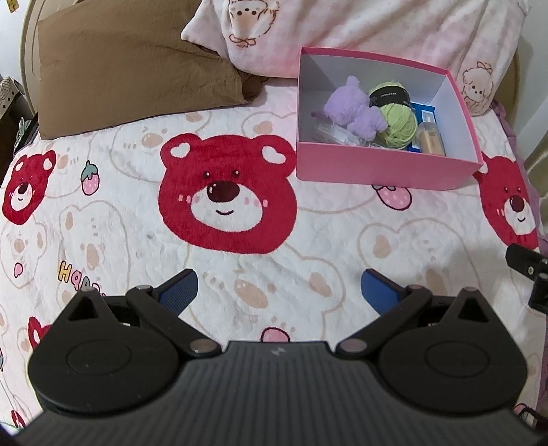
How far back from the lens is the spot at <445, 41> in inches?

~13.0 inches

Looking at this photo, what's the depth of the spot at <183, 109> in inches?

~18.7 inches

Identify whichever of the spot at <107, 280> and the spot at <387, 386> lies farther from the camera.

The spot at <107, 280>

In this photo, does the brown pillow at pixel <130, 65> lie less than 10 inches from the point the shot was taken from? Yes or no?

No

I want to know how far the spot at <255, 79> is from the camera. (Unit: inches)

~18.7 inches

distance from camera to the spot at <247, 147> in inches?

~17.6 inches

Give the depth of the spot at <277, 165> relative to the camera. (Unit: inches)

~17.1 inches

Straight-line distance, the brown pillow at pixel <130, 65> to the spot at <445, 41> in inches?

~25.3 inches

